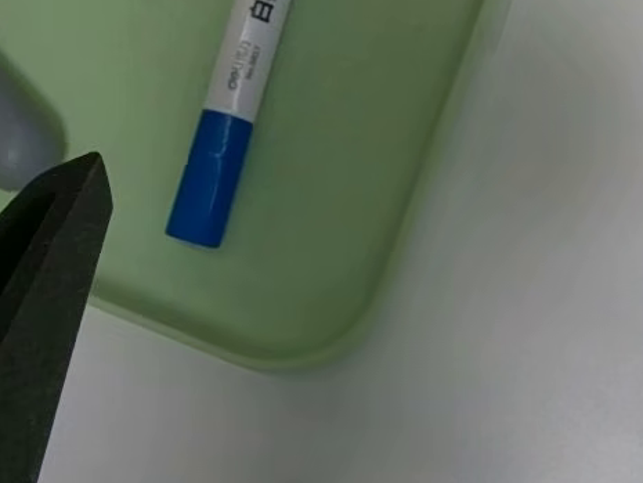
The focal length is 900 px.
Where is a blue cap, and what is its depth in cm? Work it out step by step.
Pixel: (220, 139)
Endpoints: (191, 243), (229, 116)
Size in the image = √((229 − 191)² + (243 − 116)²) = 133 px
Real size ≈ 3.8 cm
Depth = focal length × real size / size in the image = 900 × 3.8 / 133 = 25.7 cm
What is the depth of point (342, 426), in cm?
26.2
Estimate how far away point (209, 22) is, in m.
0.273
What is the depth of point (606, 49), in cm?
26.0
